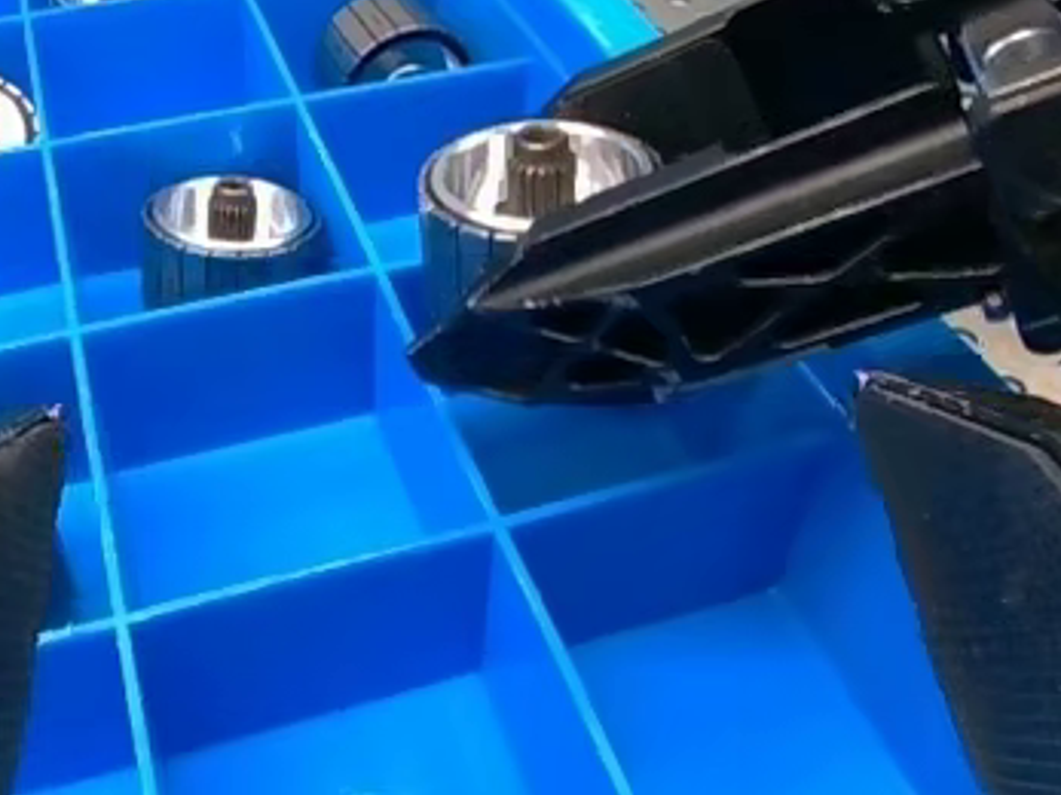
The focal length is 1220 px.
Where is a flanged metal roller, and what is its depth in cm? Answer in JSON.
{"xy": [218, 233], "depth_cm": 22.7}
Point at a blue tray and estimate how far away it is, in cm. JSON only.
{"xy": [438, 692], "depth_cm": 17.8}
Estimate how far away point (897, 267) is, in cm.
13.0
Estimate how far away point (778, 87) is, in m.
0.174
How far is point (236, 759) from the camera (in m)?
0.173
